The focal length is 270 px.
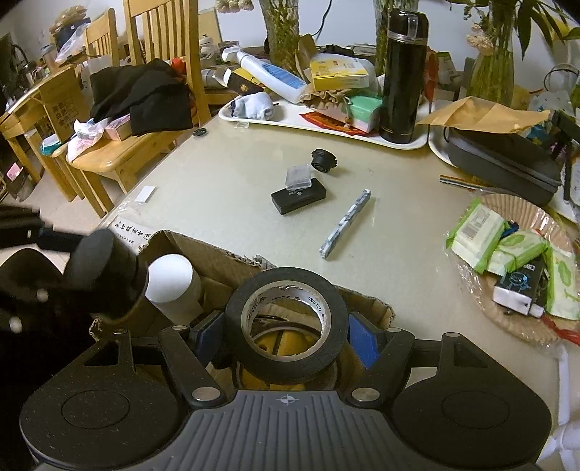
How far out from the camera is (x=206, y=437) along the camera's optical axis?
0.040 metres

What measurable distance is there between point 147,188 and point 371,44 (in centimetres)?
92.2

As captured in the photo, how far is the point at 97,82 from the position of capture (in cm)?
57.4

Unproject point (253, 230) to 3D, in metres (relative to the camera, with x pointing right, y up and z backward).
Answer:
(-0.043, 0.027, -0.345)

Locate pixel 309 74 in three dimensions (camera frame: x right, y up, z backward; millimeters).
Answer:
(42, 336, -436)

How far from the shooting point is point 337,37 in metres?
0.827

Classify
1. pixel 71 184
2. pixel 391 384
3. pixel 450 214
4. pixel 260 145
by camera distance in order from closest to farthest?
1. pixel 391 384
2. pixel 450 214
3. pixel 260 145
4. pixel 71 184

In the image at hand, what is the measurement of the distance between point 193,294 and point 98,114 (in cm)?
76.8

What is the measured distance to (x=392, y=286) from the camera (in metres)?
0.279

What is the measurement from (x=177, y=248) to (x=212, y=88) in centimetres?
86.9

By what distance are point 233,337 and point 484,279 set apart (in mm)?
276

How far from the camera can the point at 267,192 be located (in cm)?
38.3

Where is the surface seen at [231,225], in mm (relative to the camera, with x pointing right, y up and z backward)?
(-73, 35, -354)

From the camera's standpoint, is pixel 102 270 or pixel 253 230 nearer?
pixel 102 270

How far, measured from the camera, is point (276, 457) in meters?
0.038

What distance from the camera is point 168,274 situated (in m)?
0.234

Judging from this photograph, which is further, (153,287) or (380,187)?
(380,187)

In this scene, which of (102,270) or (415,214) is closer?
(102,270)

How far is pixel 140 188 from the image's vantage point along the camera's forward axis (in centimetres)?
42.9

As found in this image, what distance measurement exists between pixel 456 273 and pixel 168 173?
478 mm

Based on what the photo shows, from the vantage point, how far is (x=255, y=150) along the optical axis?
0.450m

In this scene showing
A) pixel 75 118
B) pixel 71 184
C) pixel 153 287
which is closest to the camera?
pixel 153 287

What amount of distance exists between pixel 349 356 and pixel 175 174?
0.405 m
